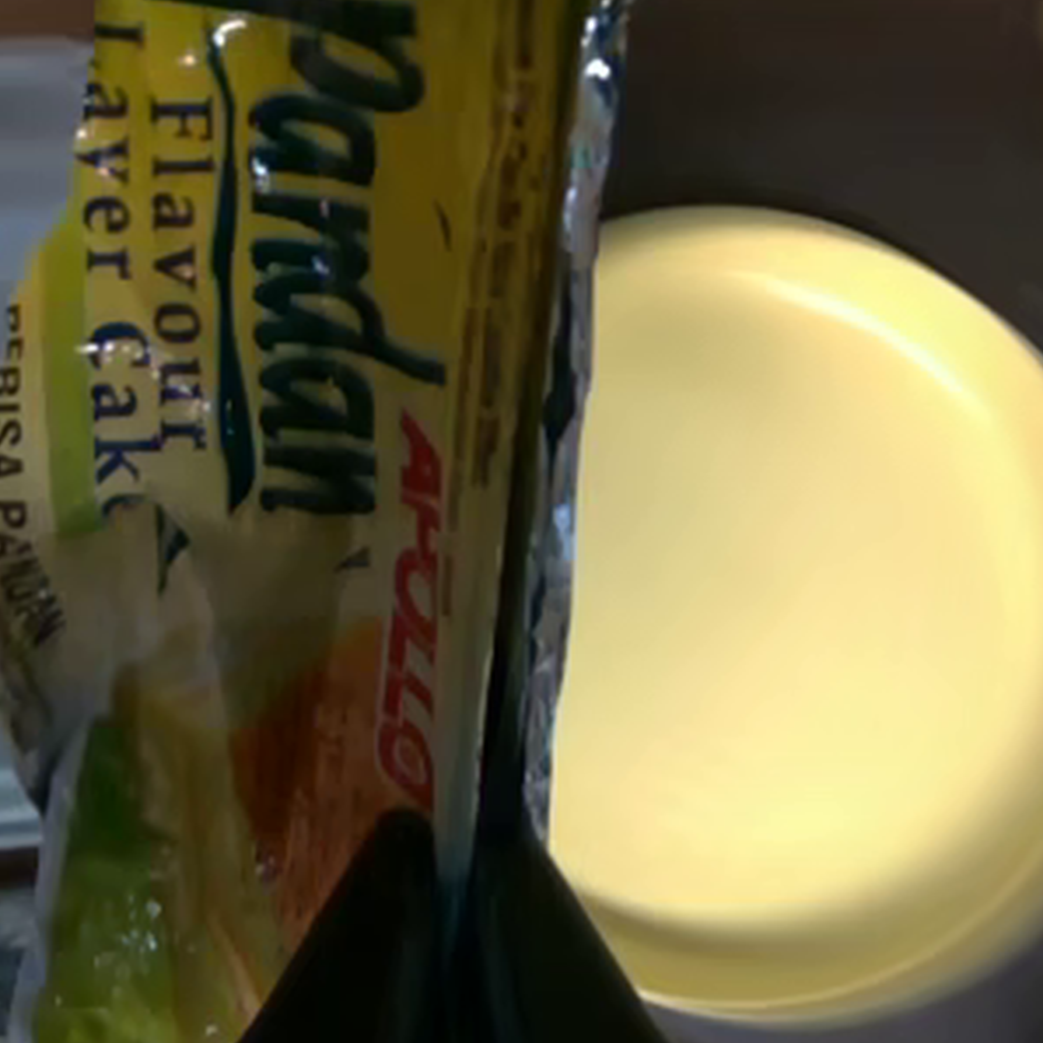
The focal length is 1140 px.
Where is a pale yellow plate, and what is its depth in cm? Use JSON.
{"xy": [862, 694], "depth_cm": 28.3}
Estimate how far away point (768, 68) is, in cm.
30.3
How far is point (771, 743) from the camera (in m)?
0.280
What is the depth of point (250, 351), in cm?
10.4
